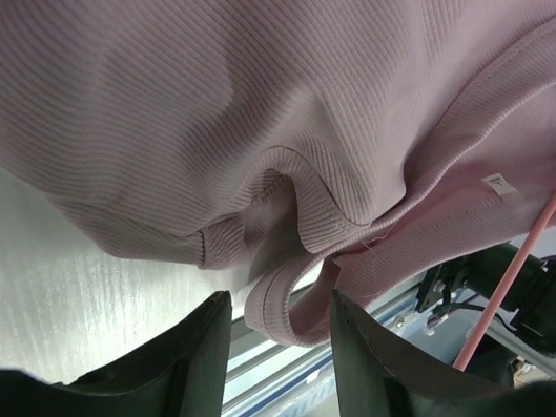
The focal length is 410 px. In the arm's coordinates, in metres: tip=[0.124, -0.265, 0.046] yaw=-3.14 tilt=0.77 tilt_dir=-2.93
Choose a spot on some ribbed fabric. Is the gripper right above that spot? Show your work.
Ribbed fabric: at (269, 181)
Spot straight below the gripper: (239, 268)
Gap right in the image ~ 0.021 m
Gap up in the image ~ 0.029 m
Image right, in the arm's axes = (cos(yaw), sin(yaw)) = (cos(-3.14), sin(-3.14)) = (-1.000, -0.002)
Image up, in the arm's axes = (-sin(yaw), cos(yaw)) = (0.002, -1.000)
Move = gap right * image right + gap up * image up = 0.021 * (-1.000, -0.002) + 0.029 * (0.002, -1.000) = (-0.021, -0.029) m
Target = tip + move = (0.124, -0.265) + (-0.021, -0.029) = (0.103, -0.294) m
Distance to move = sqrt((-0.021)**2 + (-0.029)**2) = 0.036 m
Lined up (within 0.02 m)? 0.036 >= 0.02, so no
